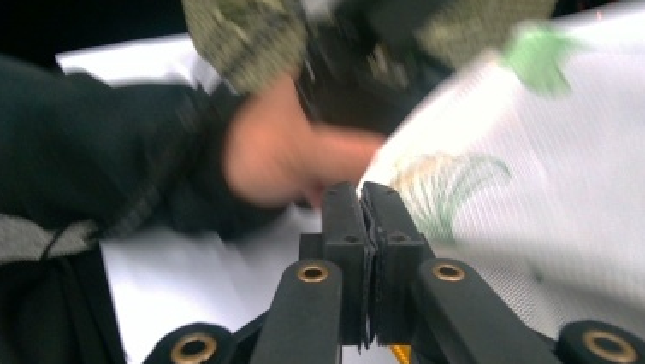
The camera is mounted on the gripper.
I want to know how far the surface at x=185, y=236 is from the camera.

10.8 in.

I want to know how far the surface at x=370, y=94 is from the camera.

5.9 in.

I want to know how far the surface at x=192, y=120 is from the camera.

8.0 in.

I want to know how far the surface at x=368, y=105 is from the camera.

6.0 in.

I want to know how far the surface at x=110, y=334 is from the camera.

11.6 in.

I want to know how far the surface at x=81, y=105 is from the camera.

8.8 in.

